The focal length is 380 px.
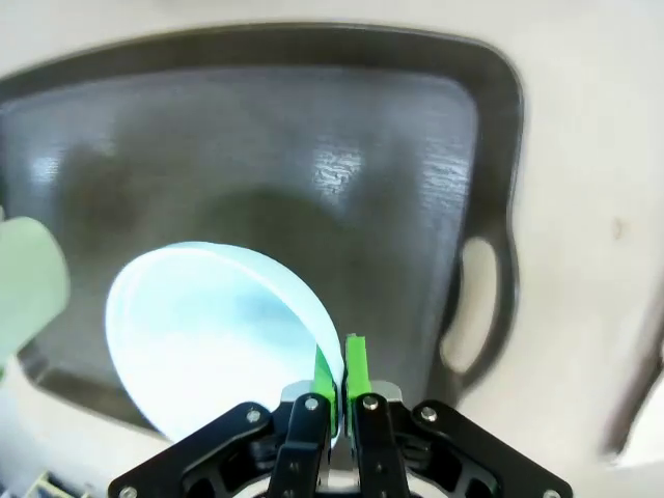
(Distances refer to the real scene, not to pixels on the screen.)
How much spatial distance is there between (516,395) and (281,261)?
193mm

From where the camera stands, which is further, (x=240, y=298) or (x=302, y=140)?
(x=302, y=140)

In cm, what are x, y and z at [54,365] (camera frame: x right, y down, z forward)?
(-27.5, 10.6, 28.8)

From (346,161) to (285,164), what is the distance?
33mm

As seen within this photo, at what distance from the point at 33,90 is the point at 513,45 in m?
0.316

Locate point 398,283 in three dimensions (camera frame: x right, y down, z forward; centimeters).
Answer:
(3.8, 1.5, 21.7)

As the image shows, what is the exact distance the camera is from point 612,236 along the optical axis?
0.193 m

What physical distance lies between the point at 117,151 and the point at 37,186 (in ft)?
0.302

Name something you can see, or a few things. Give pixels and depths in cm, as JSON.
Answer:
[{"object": "light blue bowl", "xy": [206, 332], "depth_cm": 16.8}]

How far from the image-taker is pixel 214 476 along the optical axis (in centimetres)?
8.6

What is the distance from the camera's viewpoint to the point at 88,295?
24.9cm

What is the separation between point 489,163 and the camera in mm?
177

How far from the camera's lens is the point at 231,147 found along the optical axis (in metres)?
0.199

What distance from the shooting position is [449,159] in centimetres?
18.8

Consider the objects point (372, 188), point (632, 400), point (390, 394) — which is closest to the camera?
point (390, 394)

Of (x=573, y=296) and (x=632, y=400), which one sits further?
(x=632, y=400)

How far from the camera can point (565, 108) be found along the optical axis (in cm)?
17.1

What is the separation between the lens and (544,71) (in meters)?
0.166
